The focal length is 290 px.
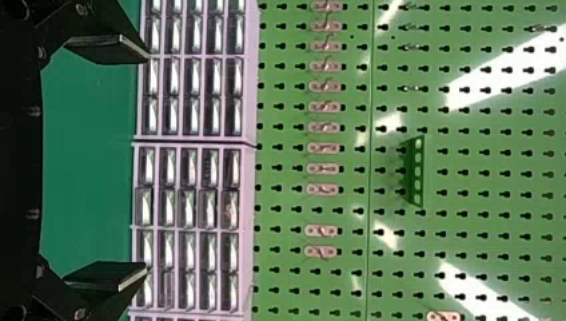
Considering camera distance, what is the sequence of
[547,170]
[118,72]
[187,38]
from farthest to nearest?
[547,170] → [187,38] → [118,72]

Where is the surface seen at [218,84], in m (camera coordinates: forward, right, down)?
(0.556, -0.128, -0.151)

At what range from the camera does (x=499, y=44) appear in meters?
0.69

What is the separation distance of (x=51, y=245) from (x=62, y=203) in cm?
5.5

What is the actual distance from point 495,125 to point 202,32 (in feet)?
2.30

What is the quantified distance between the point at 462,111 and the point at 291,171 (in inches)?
17.61

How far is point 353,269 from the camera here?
2.283 ft

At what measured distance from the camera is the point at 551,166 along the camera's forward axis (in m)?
0.68

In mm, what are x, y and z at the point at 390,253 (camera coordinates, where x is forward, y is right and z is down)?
(693, 256, 217)

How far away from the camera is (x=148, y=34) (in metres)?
0.57

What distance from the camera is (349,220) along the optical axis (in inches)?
27.48

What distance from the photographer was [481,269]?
683 mm

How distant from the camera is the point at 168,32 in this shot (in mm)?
569

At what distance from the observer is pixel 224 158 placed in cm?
55.7

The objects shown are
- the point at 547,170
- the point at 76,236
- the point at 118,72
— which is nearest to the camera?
the point at 76,236

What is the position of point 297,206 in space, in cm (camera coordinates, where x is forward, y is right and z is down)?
(72.3, 3.2, 10.8)

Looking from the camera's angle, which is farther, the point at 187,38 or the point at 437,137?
the point at 437,137

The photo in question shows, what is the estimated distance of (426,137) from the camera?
632mm

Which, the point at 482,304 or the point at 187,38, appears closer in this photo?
the point at 187,38

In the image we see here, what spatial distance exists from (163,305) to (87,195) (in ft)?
0.87

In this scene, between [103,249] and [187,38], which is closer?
[103,249]

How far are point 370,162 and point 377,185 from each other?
0.06m

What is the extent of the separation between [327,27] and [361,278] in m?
0.62
